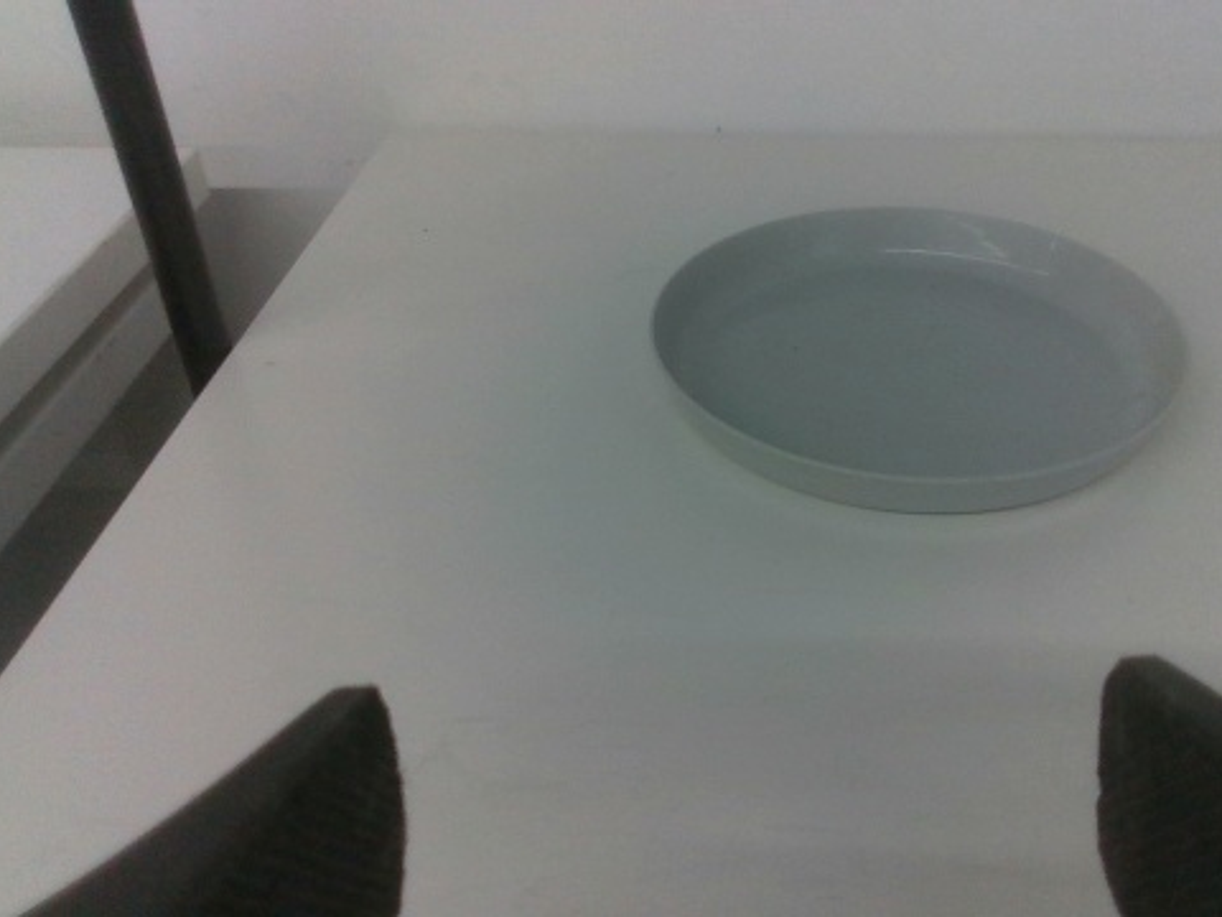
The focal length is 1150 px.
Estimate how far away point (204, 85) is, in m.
0.605
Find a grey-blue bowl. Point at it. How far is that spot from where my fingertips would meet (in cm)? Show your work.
Where the fingertips would meet: pixel (771, 741), depth ≈ 11.9 cm
Grey-blue bowl: pixel (920, 357), depth ≈ 42.3 cm
Ahead = object depth - fingertip depth = 42.3 - 11.9 = 30.4 cm
Right of the fingertips ≈ 6.4 cm
Down from the fingertips ≈ -6.8 cm
Total distance = √(ahead² + right² + down²) = √(30.4² + 6.4² + (-6.8)²) = 31.8 cm
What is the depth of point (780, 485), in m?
0.363
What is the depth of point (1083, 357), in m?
0.421
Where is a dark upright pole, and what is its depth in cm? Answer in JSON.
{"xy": [151, 207], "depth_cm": 40.6}
